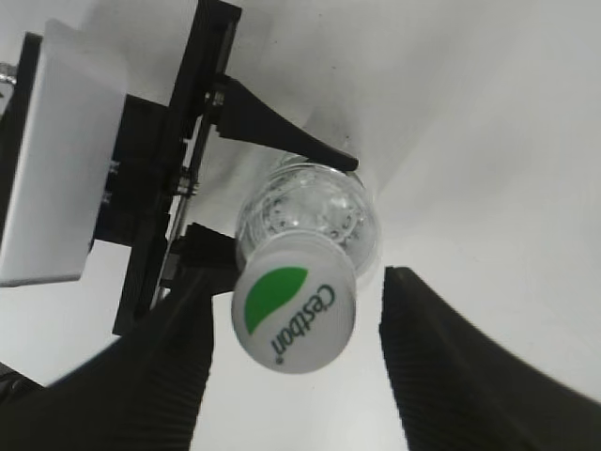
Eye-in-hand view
Q: How far does the camera sit from the white cap near (x=293, y=315), in inches? Format: JSON
A: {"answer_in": 4.4}
Q: Of the two, the surface at (x=328, y=58) and the surface at (x=422, y=304), which is closest to the camera? Format: JSON
A: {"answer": "surface at (x=422, y=304)"}
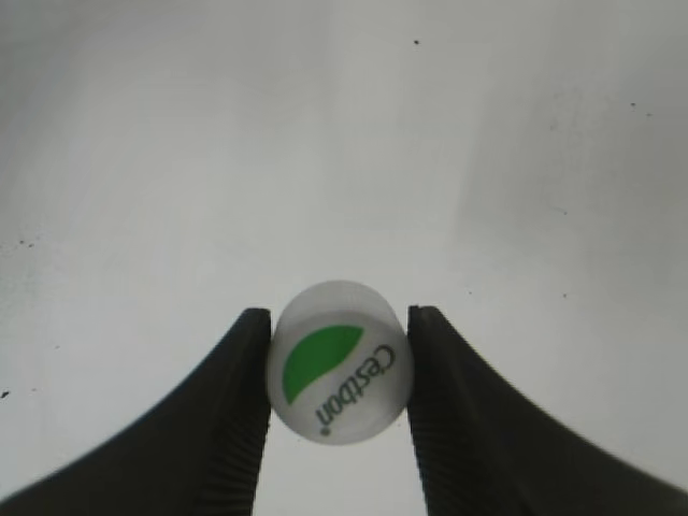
Q: How far does the camera sit from the cap near (x=339, y=375), in inches? Format: JSON
A: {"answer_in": 4.2}
Q: Of the two, the surface at (x=453, y=304) and the surface at (x=227, y=428), which is closest to the camera? Format: JSON
A: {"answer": "surface at (x=227, y=428)"}
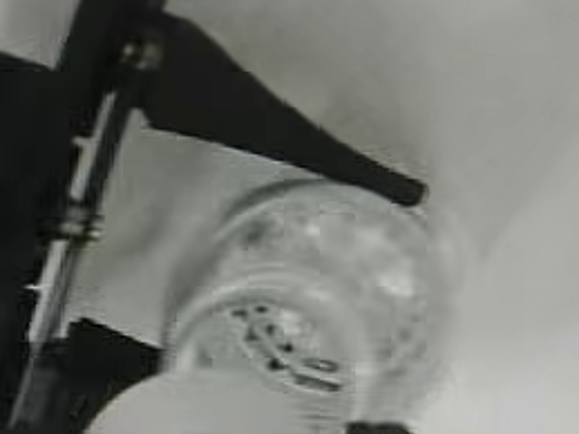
Q: How far does the camera sit from the surface at (x=204, y=70), in inches? Format: JSON
A: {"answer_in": 9.4}
Q: Of the two, the surface at (x=533, y=287) and the surface at (x=3, y=231), which is closest to the camera? Format: JSON
A: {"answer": "surface at (x=3, y=231)"}
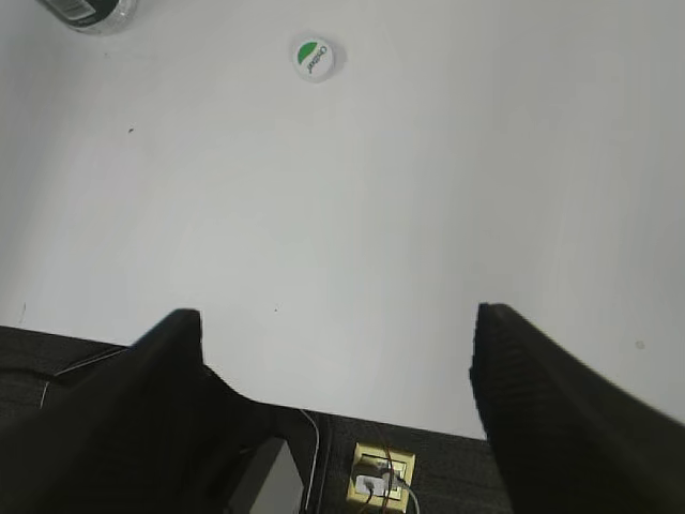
Q: How far does the camera sit from the cap near (x=314, y=59), in inches? Format: JSON
A: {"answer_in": 15.6}
Q: Of the two, the surface at (x=395, y=261) and the brass-coloured socket plate near (x=367, y=450), which is closest to the camera? Format: JSON
A: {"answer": "surface at (x=395, y=261)"}
